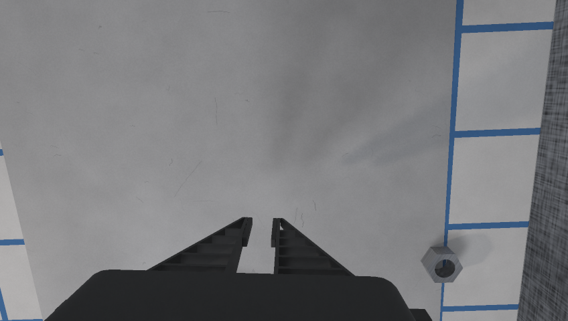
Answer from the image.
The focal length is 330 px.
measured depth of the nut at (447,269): 0.207m
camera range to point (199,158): 0.198m
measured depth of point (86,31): 0.183m
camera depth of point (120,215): 0.206m
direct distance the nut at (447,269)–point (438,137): 0.085m
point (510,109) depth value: 0.191m
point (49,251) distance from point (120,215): 0.055m
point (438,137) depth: 0.194m
